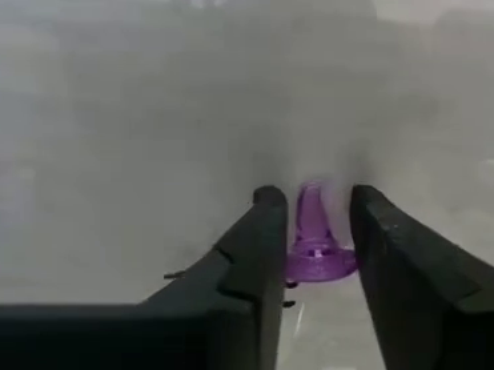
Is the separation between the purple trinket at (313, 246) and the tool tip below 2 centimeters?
yep

